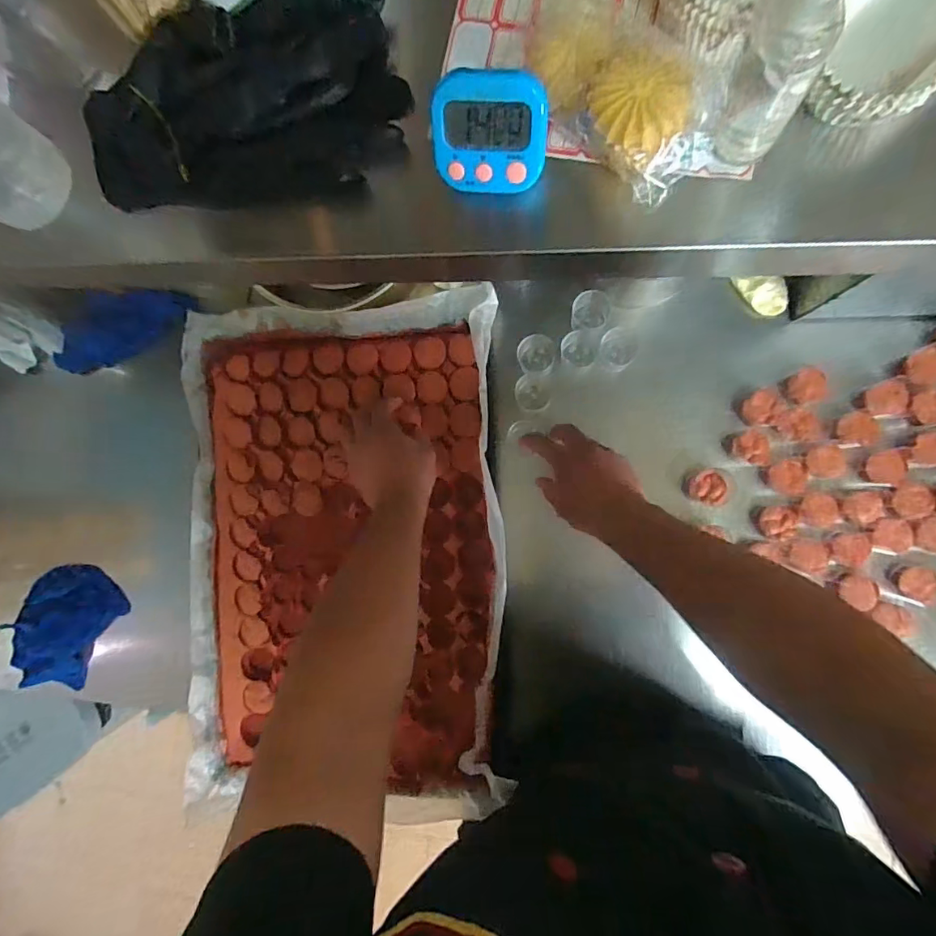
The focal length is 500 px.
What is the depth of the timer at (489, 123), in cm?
30.2
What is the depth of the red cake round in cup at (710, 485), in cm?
60.4
